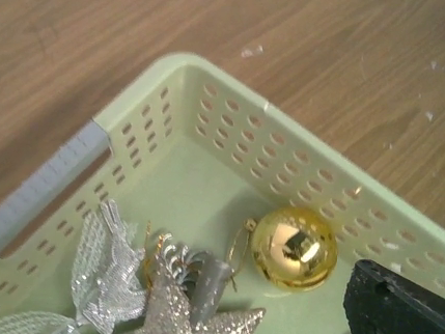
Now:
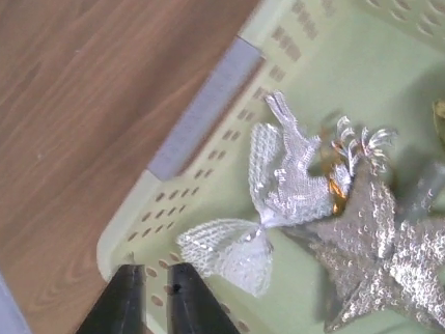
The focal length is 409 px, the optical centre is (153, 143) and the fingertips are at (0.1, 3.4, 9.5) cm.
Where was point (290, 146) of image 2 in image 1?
[117, 255]
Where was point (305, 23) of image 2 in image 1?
[148, 130]
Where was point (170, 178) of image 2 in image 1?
out of view
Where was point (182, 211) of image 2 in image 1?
out of view
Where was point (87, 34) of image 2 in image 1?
out of view
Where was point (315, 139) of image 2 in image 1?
[141, 250]
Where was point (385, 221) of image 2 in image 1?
[182, 323]
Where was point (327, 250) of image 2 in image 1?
out of view
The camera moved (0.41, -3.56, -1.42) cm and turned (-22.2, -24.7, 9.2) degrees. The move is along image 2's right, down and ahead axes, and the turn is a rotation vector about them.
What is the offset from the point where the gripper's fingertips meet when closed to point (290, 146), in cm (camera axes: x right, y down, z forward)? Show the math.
Match in image 1: (117, 255)
Lens distortion: small
With the camera's turn undone = (117, 255) rotated by (22.2, 24.7, -9.2) degrees = (305, 83)
Parallax in y = 83 − 146 = -63 px
Pixels from centre = 83 − 143 = -60 px
Depth = (focal length × move down − pixels from centre × move ahead) ÷ parallax = (409 × (-3.56) − (-60) × (-1.42)) ÷ (-63) = (-1456.04 − 85.2) ÷ (-63) = -1541.24 ÷ (-63) = 24.5 cm
Right of the camera = (x − centre x) × depth ÷ focal length = (290 − 153) × 24.5 ÷ 409 = 8.2 cm
Down from the camera = (y − centre y) × depth ÷ focal length = (146 − 143) × 24.5 ÷ 409 = 0.2 cm
Offset = (right, down, depth) − fingertips = (8.2, 0.2, 24.5) − (0.1, 3.4, 9.5) = (8.1, -3.2, 15.0) cm
Would closing now pinch that exact spot? no
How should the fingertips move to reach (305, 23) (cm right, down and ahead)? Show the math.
Match in image 1: (148, 130)
Lens distortion: small
With the camera's turn undone = (148, 130) rotated by (22.2, 24.7, -9.2) degrees = (329, -67)
Parallax in y = -67 − 23 = -90 px
Pixels from centre = -67 − 143 = -210 px
Depth = (focal length × move down − pixels from centre × move ahead) ÷ parallax = (409 × (-3.56) − (-210) × (-1.42)) ÷ (-90) = (-1456.04 − 298.2) ÷ (-90) = -1754.24 ÷ (-90) = 19.5 cm
Right of the camera = (x − centre x) × depth ÷ focal length = (305 − 153) × 19.5 ÷ 409 = 7.2 cm
Down from the camera = (y − centre y) × depth ÷ focal length = (23 − 143) × 19.5 ÷ 409 = -5.7 cm
Offset = (right, down, depth) − fingertips = (7.2, -5.7, 19.5) − (0.1, 3.4, 9.5) = (7.1, -9.1, 10.0) cm
Would closing now pinch that exact spot? no
